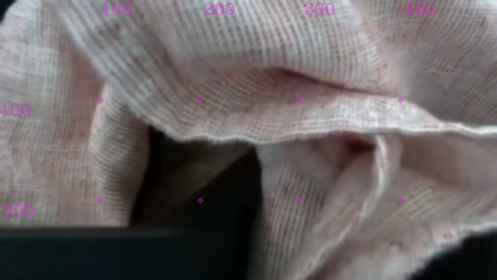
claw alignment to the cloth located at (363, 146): Right: 7mm, up: 23mm
